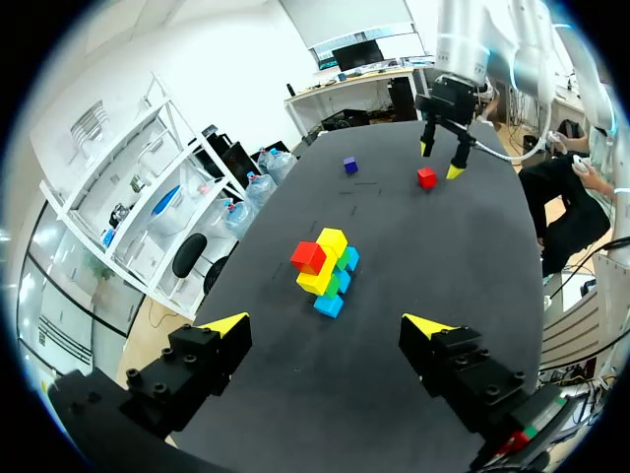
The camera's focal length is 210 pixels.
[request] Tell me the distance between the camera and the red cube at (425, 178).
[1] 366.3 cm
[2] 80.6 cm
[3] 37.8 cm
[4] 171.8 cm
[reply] [3] 37.8 cm
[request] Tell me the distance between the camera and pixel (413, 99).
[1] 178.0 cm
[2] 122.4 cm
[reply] [1] 178.0 cm
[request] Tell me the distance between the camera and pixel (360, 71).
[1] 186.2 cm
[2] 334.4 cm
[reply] [1] 186.2 cm
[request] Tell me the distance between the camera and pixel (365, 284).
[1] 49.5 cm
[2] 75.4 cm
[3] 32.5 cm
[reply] [3] 32.5 cm
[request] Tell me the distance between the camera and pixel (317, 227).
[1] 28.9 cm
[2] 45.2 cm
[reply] [2] 45.2 cm
